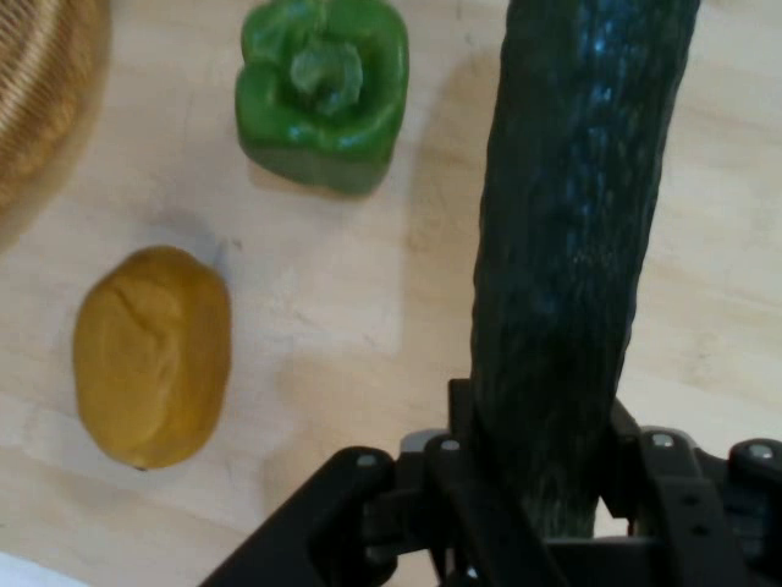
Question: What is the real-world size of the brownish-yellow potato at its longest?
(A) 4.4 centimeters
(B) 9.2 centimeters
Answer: (B) 9.2 centimeters

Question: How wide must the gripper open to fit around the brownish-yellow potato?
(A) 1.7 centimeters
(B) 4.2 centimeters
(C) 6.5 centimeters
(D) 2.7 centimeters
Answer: (C) 6.5 centimeters

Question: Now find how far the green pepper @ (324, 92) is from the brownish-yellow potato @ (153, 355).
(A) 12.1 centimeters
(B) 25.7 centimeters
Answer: (A) 12.1 centimeters

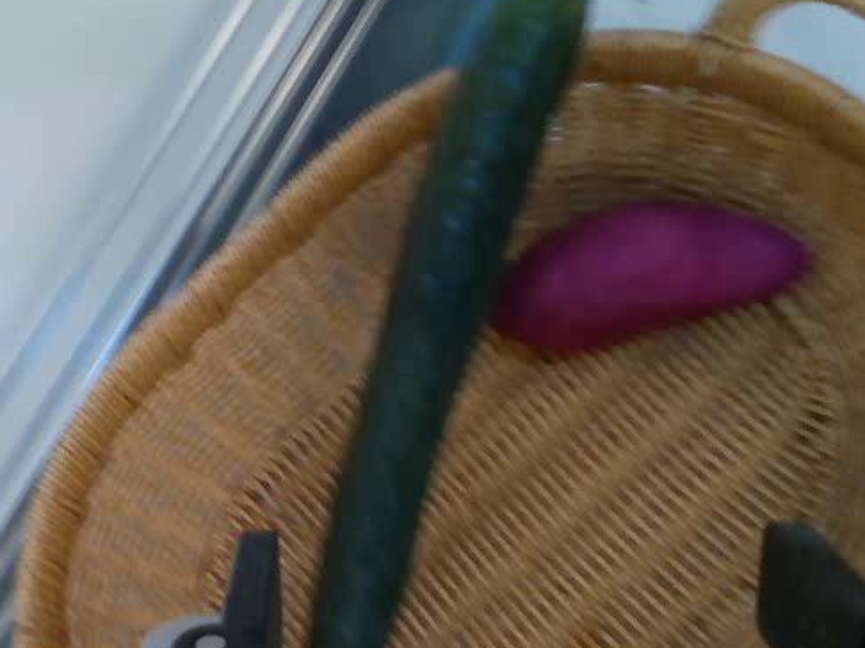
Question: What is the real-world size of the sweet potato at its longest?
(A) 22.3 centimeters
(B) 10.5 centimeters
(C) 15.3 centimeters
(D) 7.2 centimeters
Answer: (B) 10.5 centimeters

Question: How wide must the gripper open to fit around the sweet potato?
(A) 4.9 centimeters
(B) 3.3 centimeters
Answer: (A) 4.9 centimeters

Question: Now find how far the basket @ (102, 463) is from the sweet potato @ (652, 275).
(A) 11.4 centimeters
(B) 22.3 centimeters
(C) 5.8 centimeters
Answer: (B) 22.3 centimeters

